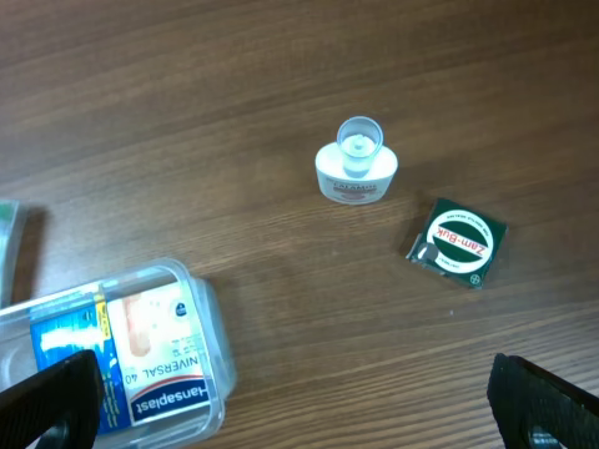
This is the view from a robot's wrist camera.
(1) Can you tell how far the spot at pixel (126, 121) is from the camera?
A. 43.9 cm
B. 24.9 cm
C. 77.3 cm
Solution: A. 43.9 cm
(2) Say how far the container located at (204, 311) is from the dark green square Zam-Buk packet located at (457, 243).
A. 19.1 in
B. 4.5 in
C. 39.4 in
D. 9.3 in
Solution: D. 9.3 in
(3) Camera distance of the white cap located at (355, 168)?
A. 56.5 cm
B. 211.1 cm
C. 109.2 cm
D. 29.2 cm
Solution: D. 29.2 cm
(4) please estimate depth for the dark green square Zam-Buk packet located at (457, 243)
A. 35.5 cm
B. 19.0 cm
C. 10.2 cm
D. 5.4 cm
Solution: A. 35.5 cm
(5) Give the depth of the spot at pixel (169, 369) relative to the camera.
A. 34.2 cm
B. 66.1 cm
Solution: A. 34.2 cm
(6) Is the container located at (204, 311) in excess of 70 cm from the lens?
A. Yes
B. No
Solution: B. No
